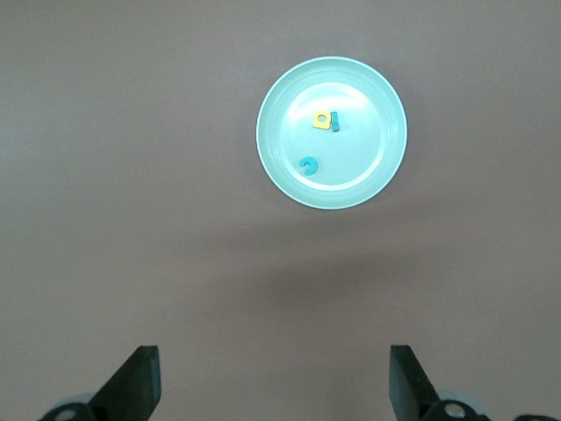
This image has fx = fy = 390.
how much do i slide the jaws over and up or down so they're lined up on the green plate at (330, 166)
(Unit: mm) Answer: 50 right / 84 up
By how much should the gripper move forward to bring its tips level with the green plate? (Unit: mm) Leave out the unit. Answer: 381
